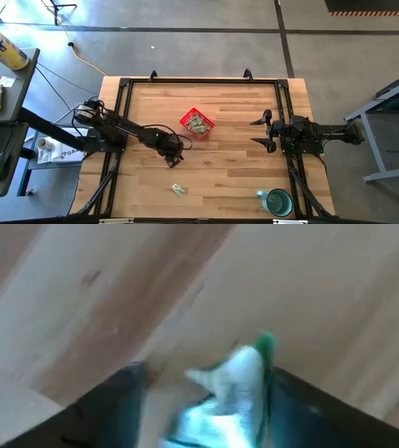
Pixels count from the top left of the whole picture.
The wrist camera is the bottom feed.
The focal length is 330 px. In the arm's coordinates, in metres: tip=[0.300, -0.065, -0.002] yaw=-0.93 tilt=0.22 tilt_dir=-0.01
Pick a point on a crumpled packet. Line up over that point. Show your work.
Crumpled packet: at (220, 419)
Where the gripper would land: (206, 383)
Offset right in the image ≈ 0.003 m
Offset up in the image ≈ -0.009 m
Image right, in the arm's axes = (cos(yaw), sin(yaw)) = (cos(-0.93), sin(-0.93)) = (0.598, -0.802)
Image up, in the arm's axes = (-sin(yaw), cos(yaw)) = (0.802, 0.598)
Move = offset right * image right + offset up * image up = 0.003 * (0.598, -0.802) + (-0.009) * (0.802, 0.598) = (-0.005, -0.008) m
Goal = tip + move = (0.300, -0.065) + (-0.005, -0.008) = (0.295, -0.073) m
Length of the move = sqrt((-0.005)^2 + (-0.008)^2) = 0.009 m
Lined up before the move (within 0.02 m)? 0.009 < 0.02, so yes
